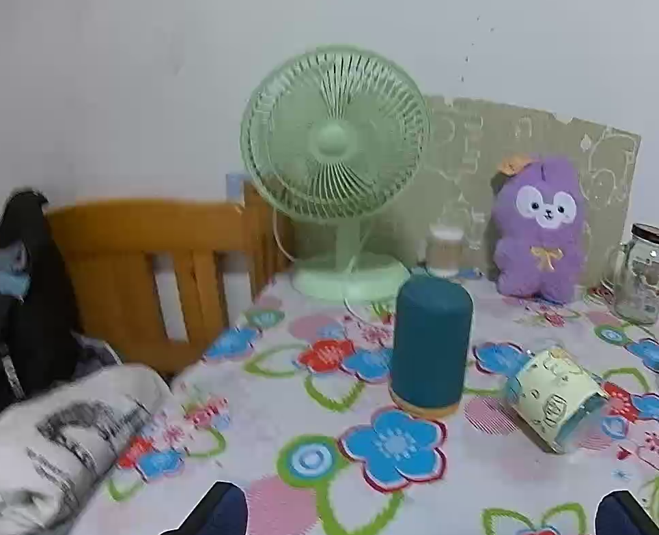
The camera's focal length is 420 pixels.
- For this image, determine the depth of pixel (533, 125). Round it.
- 58 cm or so.
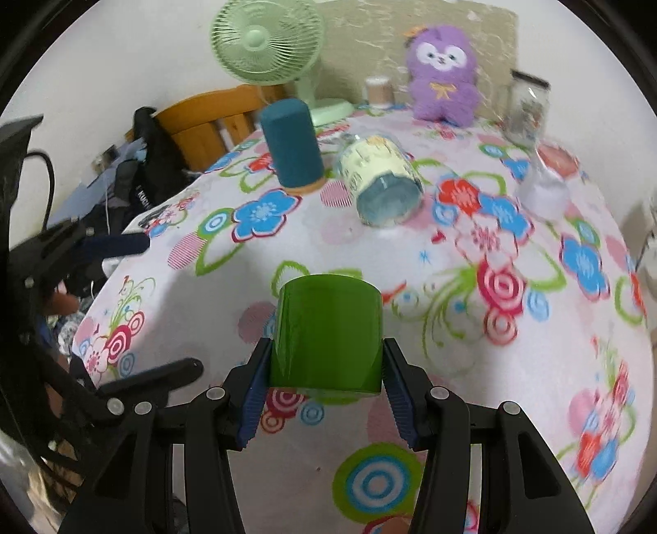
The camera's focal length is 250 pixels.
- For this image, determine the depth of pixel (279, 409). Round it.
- 15 cm or so.
